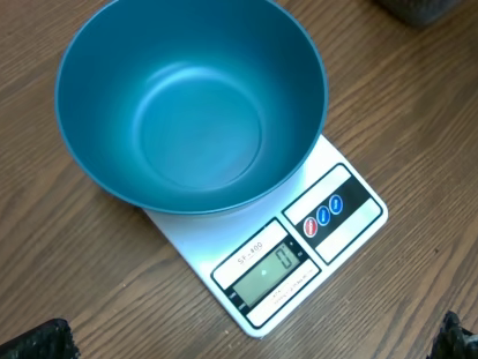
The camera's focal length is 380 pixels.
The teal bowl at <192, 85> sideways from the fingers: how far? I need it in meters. left: 0.054 m
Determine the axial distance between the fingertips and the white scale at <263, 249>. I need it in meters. 0.173 m
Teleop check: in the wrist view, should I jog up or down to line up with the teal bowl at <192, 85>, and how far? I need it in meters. up: 0.028 m
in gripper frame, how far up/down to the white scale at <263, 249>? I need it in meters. down: 0.082 m
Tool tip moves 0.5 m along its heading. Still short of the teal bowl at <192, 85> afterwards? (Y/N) N
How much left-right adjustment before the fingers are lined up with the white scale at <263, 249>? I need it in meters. right: 0.004 m
